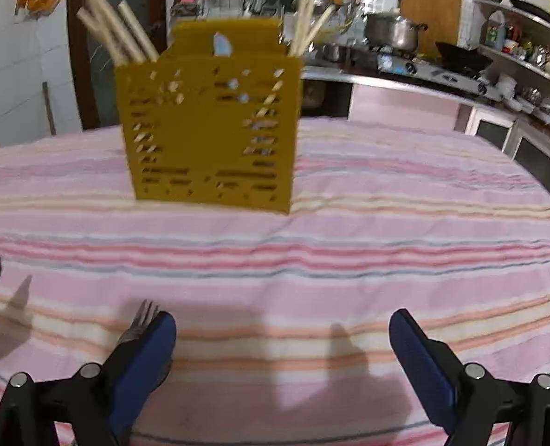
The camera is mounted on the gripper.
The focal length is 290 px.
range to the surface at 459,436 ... 1.7 inches
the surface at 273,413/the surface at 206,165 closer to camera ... The surface at 273,413
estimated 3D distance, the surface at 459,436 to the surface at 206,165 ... 9.2 inches
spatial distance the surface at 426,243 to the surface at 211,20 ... 11.2 inches
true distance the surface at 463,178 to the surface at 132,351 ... 15.1 inches
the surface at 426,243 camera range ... 8.5 inches
